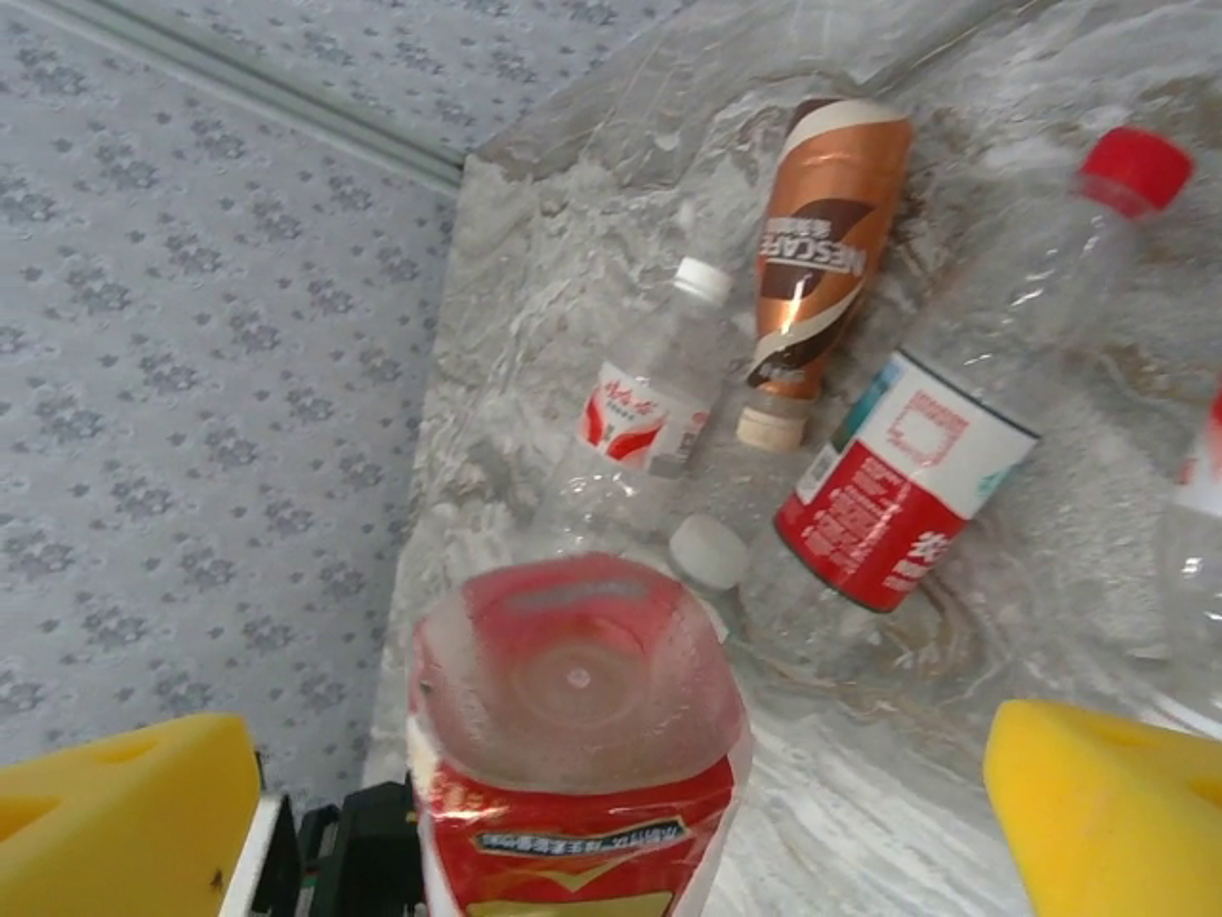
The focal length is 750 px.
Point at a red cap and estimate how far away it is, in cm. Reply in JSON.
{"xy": [1131, 157], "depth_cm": 24.7}
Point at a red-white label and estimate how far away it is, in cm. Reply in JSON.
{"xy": [919, 457], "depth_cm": 27.5}
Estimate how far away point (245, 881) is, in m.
0.168
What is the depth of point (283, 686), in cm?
74.0
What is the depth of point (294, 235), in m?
0.754
